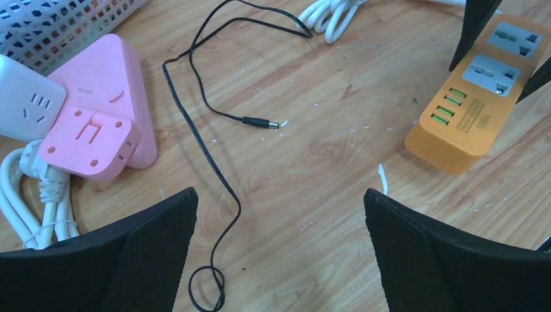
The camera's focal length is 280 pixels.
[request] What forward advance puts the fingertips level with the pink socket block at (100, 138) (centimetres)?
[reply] 7.0 cm
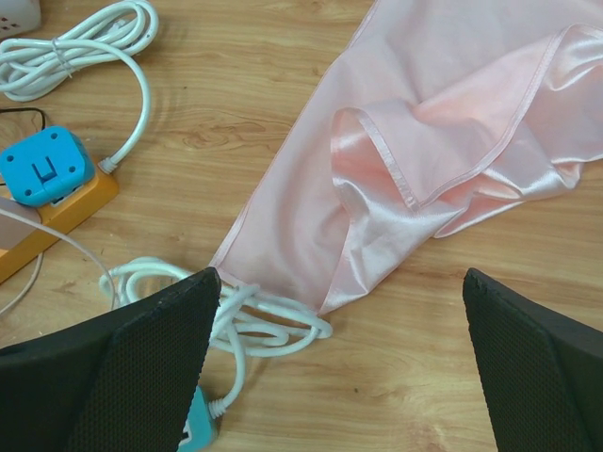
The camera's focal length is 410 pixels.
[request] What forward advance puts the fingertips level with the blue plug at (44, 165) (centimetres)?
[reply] 18.0 cm
